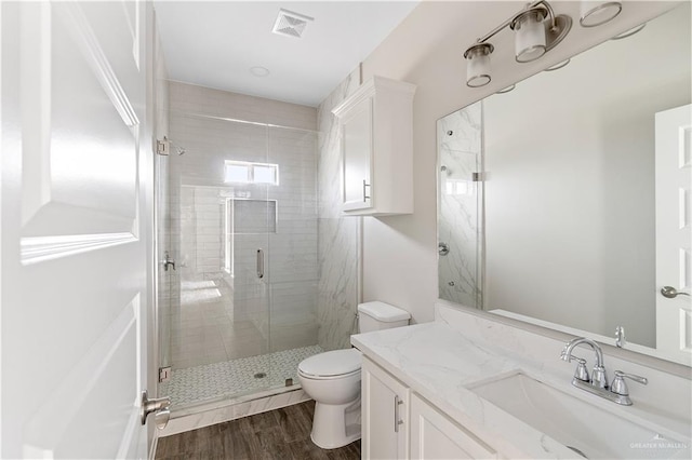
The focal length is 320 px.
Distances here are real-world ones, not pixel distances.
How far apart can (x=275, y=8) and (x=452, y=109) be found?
1266 mm

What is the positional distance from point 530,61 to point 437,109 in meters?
0.57

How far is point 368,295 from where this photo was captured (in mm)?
2566

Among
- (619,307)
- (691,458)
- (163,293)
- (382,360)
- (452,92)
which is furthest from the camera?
(163,293)

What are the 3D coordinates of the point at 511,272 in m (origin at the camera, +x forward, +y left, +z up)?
(1.43, -0.75, -0.19)

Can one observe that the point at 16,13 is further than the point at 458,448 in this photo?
No

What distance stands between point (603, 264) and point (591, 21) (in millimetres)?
820

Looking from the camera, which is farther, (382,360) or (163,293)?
(163,293)

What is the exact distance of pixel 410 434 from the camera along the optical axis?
1.18m

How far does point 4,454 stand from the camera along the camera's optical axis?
0.69ft

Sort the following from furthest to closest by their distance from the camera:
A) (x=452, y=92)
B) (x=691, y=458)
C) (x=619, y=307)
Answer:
(x=452, y=92) → (x=619, y=307) → (x=691, y=458)

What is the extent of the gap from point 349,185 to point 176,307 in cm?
183

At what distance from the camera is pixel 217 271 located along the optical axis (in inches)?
112

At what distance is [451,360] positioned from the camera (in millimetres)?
1300

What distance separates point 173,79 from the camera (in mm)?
2854

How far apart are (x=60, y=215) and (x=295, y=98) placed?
329cm

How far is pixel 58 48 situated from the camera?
304 millimetres

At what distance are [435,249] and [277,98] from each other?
241cm

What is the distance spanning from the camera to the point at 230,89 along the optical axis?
3055mm

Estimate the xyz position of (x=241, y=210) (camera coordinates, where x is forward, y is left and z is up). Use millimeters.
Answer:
(2902, 954, 183)

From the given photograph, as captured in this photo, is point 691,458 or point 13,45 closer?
point 13,45

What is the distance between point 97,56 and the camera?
1.36 feet

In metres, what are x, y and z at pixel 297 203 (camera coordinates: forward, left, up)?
(3.12, 0.47, 0.26)
